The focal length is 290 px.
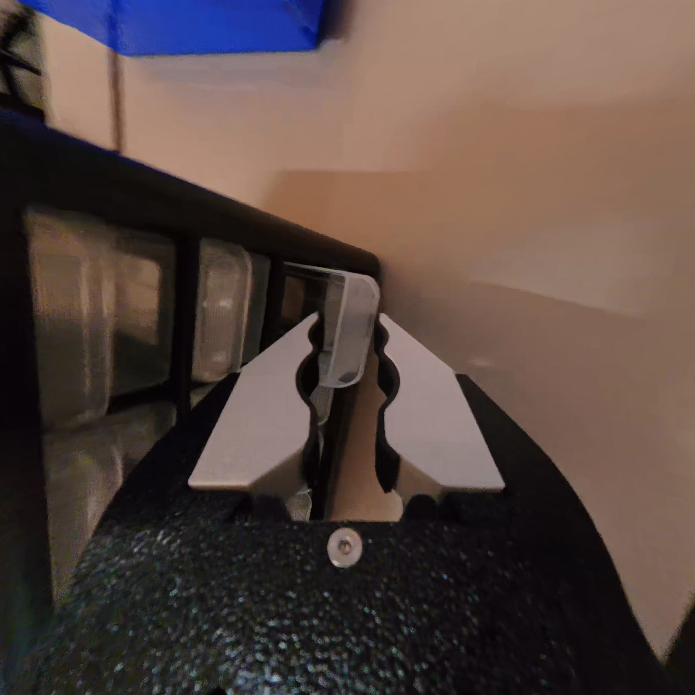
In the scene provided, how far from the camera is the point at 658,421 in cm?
16.9

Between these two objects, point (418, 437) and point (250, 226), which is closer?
point (418, 437)

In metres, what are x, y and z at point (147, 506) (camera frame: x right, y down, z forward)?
(-0.041, 0.032, 0.059)

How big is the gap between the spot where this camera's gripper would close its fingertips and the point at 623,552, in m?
0.229

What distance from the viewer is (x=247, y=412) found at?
0.081 meters

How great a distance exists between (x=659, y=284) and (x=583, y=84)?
120mm

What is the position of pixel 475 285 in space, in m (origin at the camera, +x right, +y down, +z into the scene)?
(0.089, -0.044, 0.203)

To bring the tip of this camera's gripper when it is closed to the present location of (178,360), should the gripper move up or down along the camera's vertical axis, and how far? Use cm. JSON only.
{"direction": "down", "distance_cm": 1.9}

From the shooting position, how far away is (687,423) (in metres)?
0.164

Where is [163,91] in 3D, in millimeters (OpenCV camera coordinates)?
(-196, -272, 310)

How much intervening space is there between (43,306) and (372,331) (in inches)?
4.67

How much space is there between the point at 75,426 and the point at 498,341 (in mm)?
217

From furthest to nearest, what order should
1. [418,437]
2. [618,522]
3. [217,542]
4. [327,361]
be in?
1. [618,522]
2. [327,361]
3. [418,437]
4. [217,542]

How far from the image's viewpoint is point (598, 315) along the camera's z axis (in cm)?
17.5

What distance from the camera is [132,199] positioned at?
0.239ft

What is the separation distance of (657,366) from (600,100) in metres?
0.153

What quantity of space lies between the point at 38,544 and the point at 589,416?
257mm

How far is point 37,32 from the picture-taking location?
5.150 ft

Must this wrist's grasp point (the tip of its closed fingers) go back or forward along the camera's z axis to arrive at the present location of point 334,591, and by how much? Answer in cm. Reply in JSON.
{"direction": "back", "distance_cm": 10.8}

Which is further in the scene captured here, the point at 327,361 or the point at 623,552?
the point at 623,552

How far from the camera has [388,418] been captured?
0.080 m

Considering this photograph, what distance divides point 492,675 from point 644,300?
0.209 meters

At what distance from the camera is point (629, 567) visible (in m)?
0.184

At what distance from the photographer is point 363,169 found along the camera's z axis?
0.227 meters

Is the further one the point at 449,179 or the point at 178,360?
the point at 449,179

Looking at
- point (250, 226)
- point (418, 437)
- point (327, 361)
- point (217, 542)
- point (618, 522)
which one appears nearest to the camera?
point (217, 542)

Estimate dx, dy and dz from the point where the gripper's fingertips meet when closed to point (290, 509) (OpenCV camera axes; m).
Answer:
(-0.043, 0.137, 0.069)
